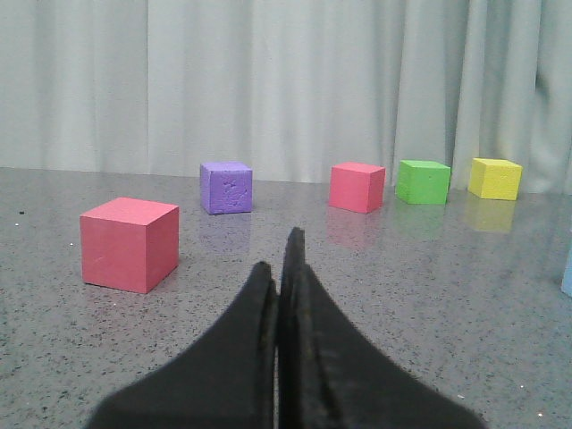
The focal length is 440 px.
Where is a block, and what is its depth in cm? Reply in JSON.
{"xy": [130, 234], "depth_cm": 35.4}
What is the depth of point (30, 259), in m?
0.417
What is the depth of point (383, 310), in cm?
36.0
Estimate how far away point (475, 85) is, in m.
0.760
